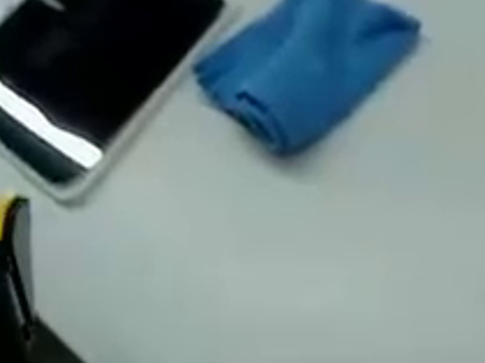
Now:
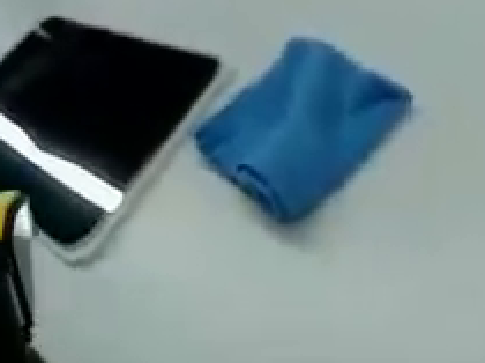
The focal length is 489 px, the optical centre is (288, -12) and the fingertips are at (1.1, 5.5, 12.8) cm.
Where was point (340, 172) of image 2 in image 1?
[346, 102]
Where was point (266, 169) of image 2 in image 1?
[267, 97]
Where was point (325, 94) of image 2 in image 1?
[330, 25]
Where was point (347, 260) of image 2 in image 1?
[350, 194]
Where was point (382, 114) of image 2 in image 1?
[389, 44]
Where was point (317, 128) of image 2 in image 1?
[322, 56]
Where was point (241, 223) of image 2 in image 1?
[238, 157]
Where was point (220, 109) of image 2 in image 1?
[222, 45]
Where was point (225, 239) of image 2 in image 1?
[221, 175]
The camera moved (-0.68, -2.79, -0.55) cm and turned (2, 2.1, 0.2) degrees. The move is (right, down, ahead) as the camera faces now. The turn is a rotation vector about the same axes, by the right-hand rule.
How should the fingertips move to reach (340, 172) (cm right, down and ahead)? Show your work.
Match in image 1: (346, 102)
Lens distortion: too large to triangulate
Depth ≈ 21.9 cm
Right of the camera ≈ 2.5 cm
Down from the camera ≈ 8.7 cm
From the fingertips = (right, down, depth) − fingertips = (2.5, 8.7, 21.9) − (1.1, 5.5, 12.8) = (1.4, 3.2, 9.1) cm
Is that point where the fingertips would close? no
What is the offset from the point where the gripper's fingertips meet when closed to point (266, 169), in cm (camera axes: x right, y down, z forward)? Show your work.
Match in image 1: (267, 97)
Lens distortion: too large to triangulate
Depth ≈ 20.7 cm
Right of the camera ≈ -1.0 cm
Down from the camera ≈ 8.1 cm
From the fingertips = (right, down, depth) − fingertips = (-1.0, 8.1, 20.7) − (1.1, 5.5, 12.8) = (-2.1, 2.6, 7.9) cm
Is that point where the fingertips would close? no
